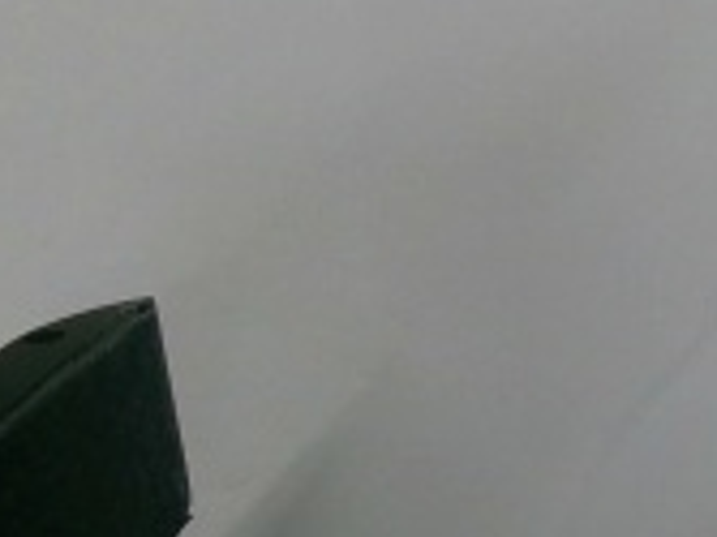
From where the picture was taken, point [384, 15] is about 15.2 cm away.
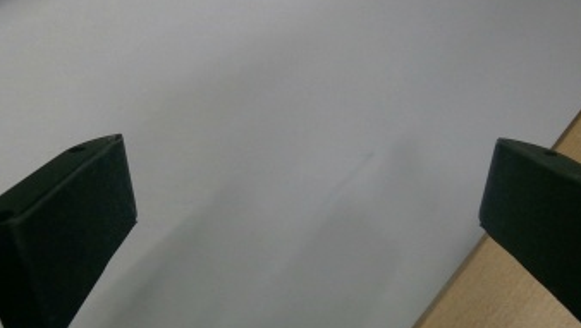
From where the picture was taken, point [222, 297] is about 11.5 cm away.
